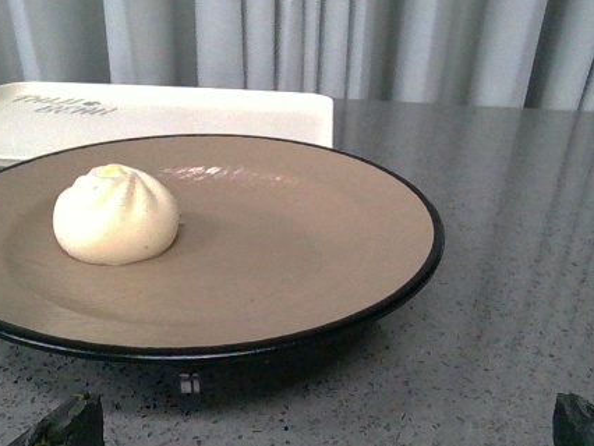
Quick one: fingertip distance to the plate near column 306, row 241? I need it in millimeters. 186mm
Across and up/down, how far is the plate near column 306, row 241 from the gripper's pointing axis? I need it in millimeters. right: 9mm; down: 52mm
